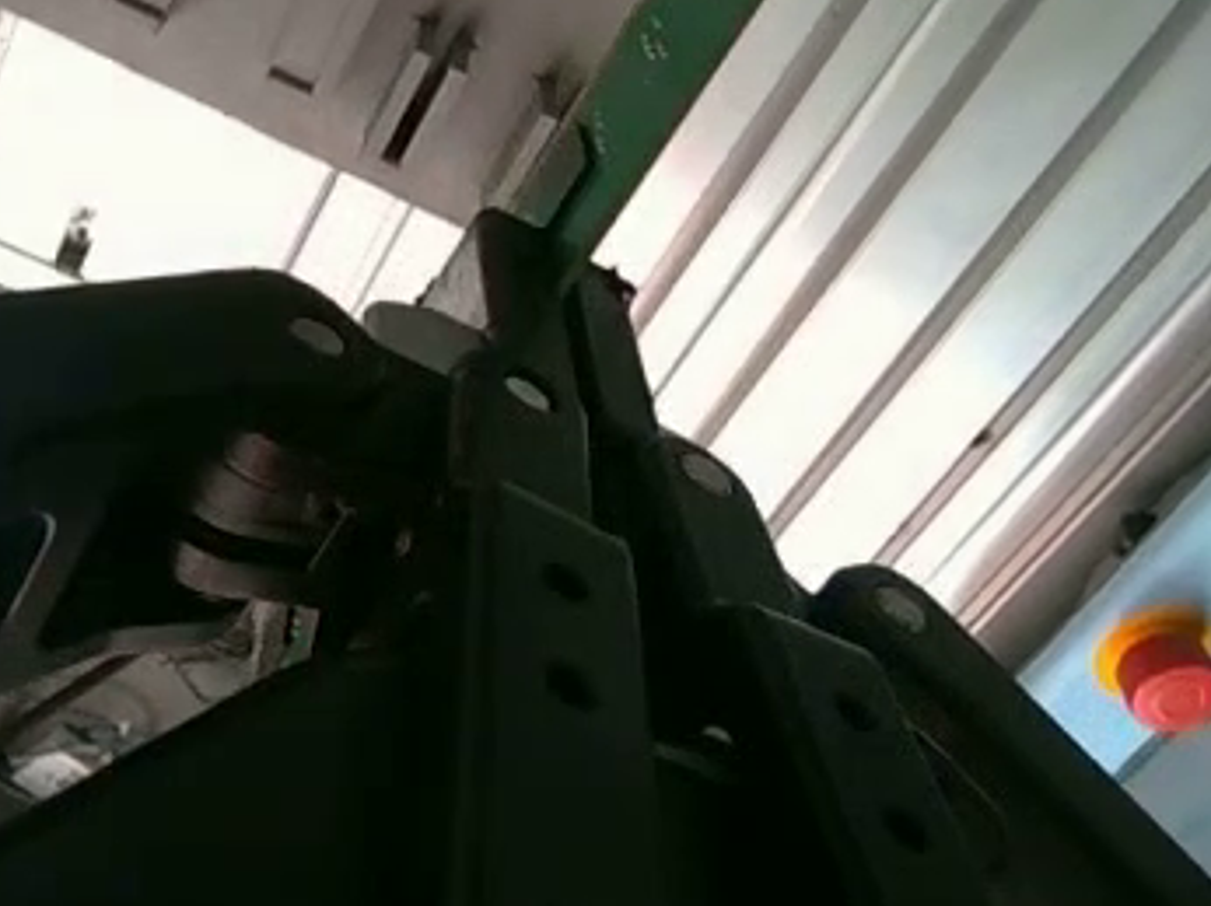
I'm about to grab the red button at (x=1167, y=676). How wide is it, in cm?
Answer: 2.7 centimeters
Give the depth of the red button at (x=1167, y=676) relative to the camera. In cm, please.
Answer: 40.6 centimeters
